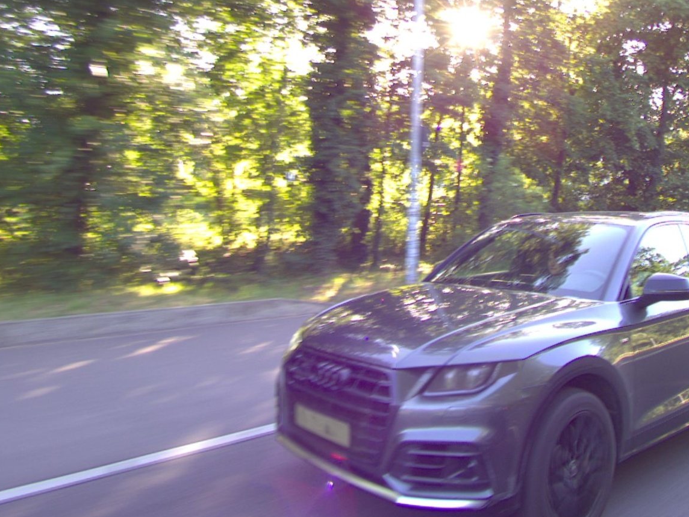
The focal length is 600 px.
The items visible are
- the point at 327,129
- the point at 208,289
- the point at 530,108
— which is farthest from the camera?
the point at 530,108

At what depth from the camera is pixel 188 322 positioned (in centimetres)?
931

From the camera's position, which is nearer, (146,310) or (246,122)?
(146,310)

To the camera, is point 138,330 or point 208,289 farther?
point 208,289

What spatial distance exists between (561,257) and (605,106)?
56.8 ft

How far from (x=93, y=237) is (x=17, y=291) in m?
1.31

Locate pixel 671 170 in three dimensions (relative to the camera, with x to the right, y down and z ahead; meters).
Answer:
(15.17, -3.91, 26.31)

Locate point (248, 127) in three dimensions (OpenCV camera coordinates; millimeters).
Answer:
(-2828, -3771, 18050)

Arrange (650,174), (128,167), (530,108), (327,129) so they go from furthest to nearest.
(650,174) > (530,108) > (327,129) > (128,167)

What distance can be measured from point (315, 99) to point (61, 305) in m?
7.43

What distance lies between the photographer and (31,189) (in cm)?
923

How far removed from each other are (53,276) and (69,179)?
1556 mm

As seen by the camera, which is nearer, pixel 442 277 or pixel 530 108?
pixel 442 277

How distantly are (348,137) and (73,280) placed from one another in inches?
257

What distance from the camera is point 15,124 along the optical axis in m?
8.72

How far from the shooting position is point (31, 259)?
365 inches

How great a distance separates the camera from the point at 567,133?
23240 mm

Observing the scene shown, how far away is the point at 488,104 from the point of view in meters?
15.0

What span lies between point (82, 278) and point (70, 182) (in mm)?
1412

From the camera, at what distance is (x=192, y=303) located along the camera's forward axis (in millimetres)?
9814

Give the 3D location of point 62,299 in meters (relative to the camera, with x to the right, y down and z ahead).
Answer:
(-4.11, 0.57, 9.28)

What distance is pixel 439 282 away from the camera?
419cm

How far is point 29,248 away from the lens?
949 centimetres
